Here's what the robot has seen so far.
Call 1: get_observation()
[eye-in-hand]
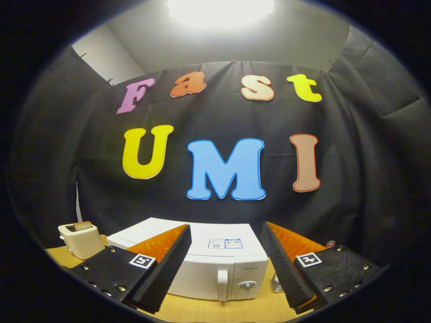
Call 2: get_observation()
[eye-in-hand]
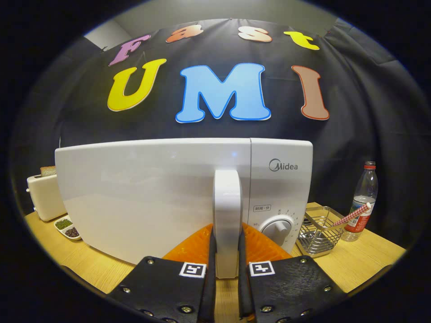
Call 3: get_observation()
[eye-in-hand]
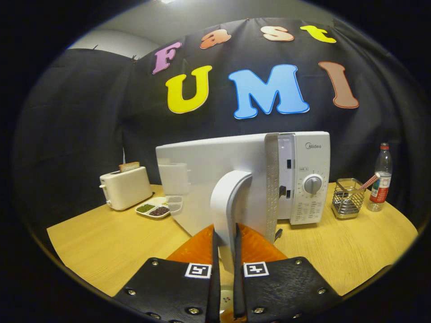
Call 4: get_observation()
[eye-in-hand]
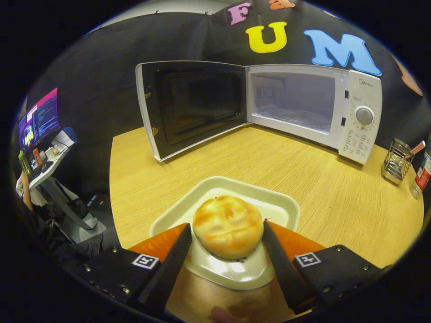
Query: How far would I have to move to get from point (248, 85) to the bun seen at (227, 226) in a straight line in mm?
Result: 459 mm
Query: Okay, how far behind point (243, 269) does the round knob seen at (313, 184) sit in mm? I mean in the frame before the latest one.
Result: 178 mm
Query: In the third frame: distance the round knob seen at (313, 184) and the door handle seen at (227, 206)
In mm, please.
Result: 225 mm
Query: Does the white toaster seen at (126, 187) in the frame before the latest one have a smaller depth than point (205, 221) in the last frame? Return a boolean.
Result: false
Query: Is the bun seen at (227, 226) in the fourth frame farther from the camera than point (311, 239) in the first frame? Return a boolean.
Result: false
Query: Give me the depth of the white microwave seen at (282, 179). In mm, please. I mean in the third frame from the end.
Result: 134 mm
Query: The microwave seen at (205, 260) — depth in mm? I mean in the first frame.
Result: 229 mm
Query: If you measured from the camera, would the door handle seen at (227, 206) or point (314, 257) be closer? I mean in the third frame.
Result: the door handle seen at (227, 206)
